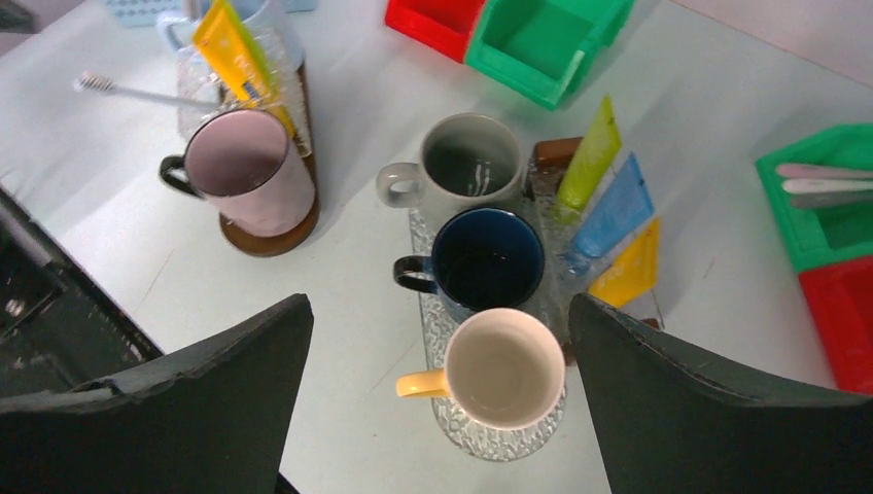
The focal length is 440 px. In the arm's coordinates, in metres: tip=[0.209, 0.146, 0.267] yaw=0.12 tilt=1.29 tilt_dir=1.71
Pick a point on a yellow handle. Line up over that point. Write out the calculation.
Yellow handle: at (422, 385)
Spot straight below the gripper: (460, 374)
Offset right in the picture: about -0.024 m
Offset up in the picture: about -0.010 m
Picture right, in the arm's axes = (cos(yaw), sin(yaw)) = (cos(0.12), sin(0.12)) = (0.993, 0.120)
Picture up, in the arm's axes = (-sin(yaw), cos(yaw)) = (-0.120, 0.993)
Move = offset right * picture right + offset up * picture up = -0.024 * (0.993, 0.120) + (-0.010) * (-0.120, 0.993) = (-0.023, -0.013) m
Goal = tip + move = (0.209, 0.146) + (-0.023, -0.013) = (0.186, 0.133) m
Length of the move = sqrt((-0.023)^2 + (-0.013)^2) = 0.026 m
Lined up to begin with (within 0.02 m)? 0.026 >= 0.02, so no
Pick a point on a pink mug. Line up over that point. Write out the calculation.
Pink mug: at (241, 170)
Spot straight below the gripper: (460, 374)
Offset right in the picture: about -0.206 m
Offset up in the picture: about 0.190 m
Picture right, in the arm's axes = (cos(yaw), sin(yaw)) = (cos(0.12), sin(0.12)) = (0.993, 0.120)
Picture up, in the arm's axes = (-sin(yaw), cos(yaw)) = (-0.120, 0.993)
Move = offset right * picture right + offset up * picture up = -0.206 * (0.993, 0.120) + 0.190 * (-0.120, 0.993) = (-0.227, 0.164) m
Goal = tip + move = (0.209, 0.146) + (-0.227, 0.164) = (-0.018, 0.310) m
Length of the move = sqrt((-0.227)^2 + 0.164^2) = 0.280 m
Lined up to begin with (within 0.02 m)? 0.280 >= 0.02, so no
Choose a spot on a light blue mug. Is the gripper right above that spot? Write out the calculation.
Light blue mug: at (277, 28)
Spot straight below the gripper: (460, 374)
Offset right in the picture: about -0.180 m
Offset up in the picture: about 0.339 m
Picture right, in the arm's axes = (cos(yaw), sin(yaw)) = (cos(0.12), sin(0.12)) = (0.993, 0.120)
Picture up, in the arm's axes = (-sin(yaw), cos(yaw)) = (-0.120, 0.993)
Move = offset right * picture right + offset up * picture up = -0.180 * (0.993, 0.120) + 0.339 * (-0.120, 0.993) = (-0.219, 0.315) m
Goal = tip + move = (0.209, 0.146) + (-0.219, 0.315) = (-0.010, 0.461) m
Length of the move = sqrt((-0.219)^2 + 0.315^2) = 0.384 m
Lined up (within 0.02 m)? 0.384 >= 0.02, so no
